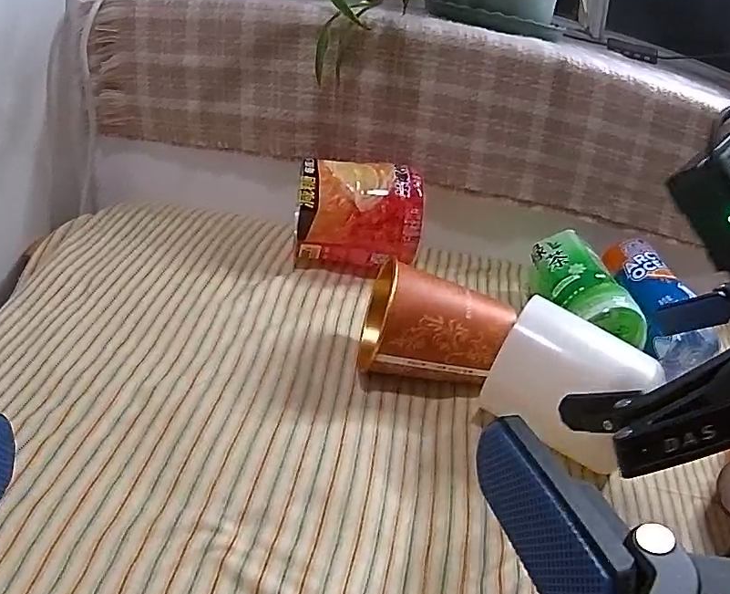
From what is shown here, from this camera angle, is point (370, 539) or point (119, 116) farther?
point (119, 116)

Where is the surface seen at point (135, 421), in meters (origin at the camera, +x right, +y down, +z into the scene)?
(-0.123, 0.070, 0.283)

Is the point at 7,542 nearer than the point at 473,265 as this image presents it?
Yes

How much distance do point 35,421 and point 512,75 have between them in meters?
0.424

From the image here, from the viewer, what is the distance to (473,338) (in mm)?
328

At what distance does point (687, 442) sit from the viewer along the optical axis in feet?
0.640

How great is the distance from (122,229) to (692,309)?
0.439 meters

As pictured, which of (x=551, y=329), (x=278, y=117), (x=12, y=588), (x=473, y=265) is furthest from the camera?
(x=473, y=265)

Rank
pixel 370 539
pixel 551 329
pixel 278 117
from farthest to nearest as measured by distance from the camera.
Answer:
1. pixel 278 117
2. pixel 551 329
3. pixel 370 539

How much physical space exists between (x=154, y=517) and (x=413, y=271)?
0.198 metres

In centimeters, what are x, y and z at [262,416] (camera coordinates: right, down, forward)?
(-5.6, 6.7, 30.7)

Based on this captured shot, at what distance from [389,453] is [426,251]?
24.3 cm

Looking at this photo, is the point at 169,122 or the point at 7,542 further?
the point at 169,122

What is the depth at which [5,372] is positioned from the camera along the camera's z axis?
0.285 m

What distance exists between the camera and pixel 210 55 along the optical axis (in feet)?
1.403

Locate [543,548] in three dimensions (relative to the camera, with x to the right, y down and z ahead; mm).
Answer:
(33, 43, 87)

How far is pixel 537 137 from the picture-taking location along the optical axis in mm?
451

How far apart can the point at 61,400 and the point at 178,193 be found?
270 mm

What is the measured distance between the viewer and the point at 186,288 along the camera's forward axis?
1.294 ft

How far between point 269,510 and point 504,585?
121mm

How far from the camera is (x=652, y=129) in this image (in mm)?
434

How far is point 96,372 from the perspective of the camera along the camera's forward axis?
30.5 centimetres

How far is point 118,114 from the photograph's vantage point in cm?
45.8
